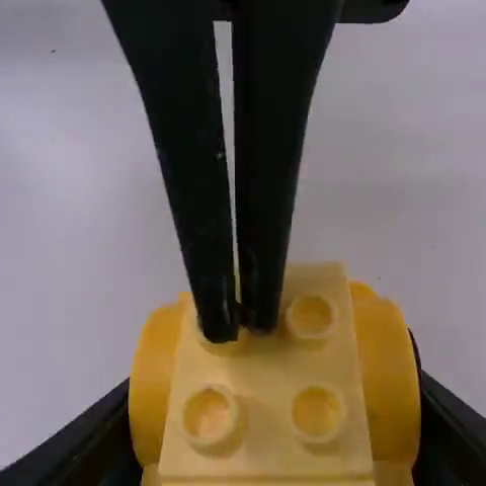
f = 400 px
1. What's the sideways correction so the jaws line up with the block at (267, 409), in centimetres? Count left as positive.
+0.2
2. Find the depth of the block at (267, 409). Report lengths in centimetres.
6.6
